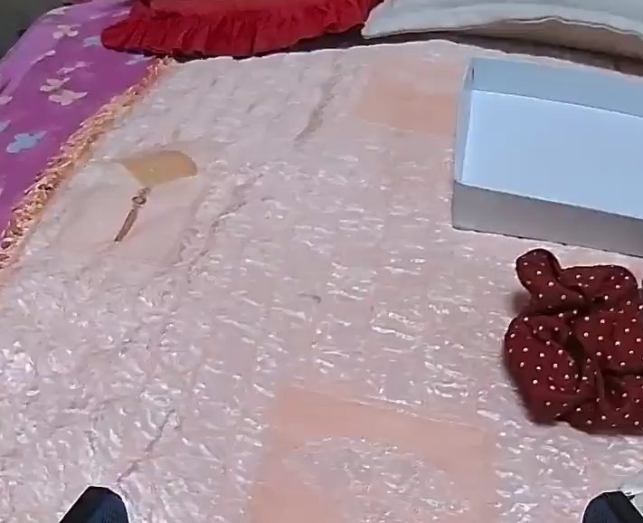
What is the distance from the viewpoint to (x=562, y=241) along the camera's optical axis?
0.313m

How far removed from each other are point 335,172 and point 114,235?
0.157 metres

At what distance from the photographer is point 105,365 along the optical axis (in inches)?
10.89

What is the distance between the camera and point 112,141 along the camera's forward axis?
0.467 m

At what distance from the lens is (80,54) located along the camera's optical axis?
0.669 m

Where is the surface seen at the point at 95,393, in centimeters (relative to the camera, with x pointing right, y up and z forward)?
(-11.6, -6.4, 26.3)

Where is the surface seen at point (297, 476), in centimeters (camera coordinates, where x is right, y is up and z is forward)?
(-1.1, -8.9, 22.1)

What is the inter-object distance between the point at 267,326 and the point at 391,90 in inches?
10.79

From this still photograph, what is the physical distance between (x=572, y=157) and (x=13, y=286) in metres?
0.406

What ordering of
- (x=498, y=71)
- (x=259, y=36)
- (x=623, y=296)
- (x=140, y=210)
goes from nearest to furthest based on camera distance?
(x=623, y=296), (x=140, y=210), (x=498, y=71), (x=259, y=36)

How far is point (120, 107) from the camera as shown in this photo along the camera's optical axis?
1.716 feet

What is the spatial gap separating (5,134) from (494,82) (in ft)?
1.633

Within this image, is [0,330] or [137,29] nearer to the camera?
[0,330]

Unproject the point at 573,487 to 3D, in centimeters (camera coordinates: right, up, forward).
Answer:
(10.6, -9.2, 20.3)

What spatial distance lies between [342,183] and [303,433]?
0.621 feet

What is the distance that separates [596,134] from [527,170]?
94 millimetres

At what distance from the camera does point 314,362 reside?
267mm

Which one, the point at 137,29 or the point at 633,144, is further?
the point at 137,29

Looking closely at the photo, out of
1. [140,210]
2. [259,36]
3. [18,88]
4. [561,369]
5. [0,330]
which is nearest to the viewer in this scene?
[561,369]

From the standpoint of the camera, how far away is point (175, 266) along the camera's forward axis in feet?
1.078

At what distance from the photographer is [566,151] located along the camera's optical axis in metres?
0.389

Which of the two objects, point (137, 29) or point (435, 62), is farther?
point (137, 29)

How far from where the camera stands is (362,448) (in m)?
0.229
